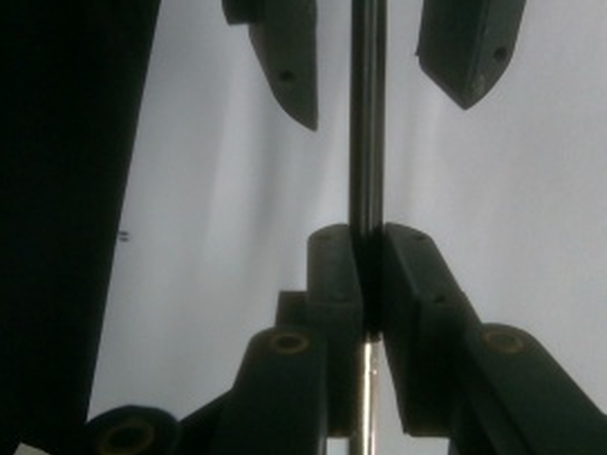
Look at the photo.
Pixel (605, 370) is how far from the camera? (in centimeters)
I'd say 16.7 cm.
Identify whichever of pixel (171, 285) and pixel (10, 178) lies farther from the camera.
I think pixel (10, 178).
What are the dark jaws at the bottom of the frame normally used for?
Gripping and holding objects
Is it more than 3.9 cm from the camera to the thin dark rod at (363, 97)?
yes
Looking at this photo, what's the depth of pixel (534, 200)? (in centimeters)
I'd estimate 16.0 cm.
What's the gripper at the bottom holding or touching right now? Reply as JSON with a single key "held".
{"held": "metal rod"}
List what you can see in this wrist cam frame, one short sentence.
There are dark gripper fingers at the bottom, a second pair of dark jaw-like tips at the top, a shiny rod, a pale backdrop and a black area on the left.
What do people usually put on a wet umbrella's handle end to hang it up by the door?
Nothing, just hook it on a peg
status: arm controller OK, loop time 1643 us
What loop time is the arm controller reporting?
The arm controller reports a loop time of 1643 us.
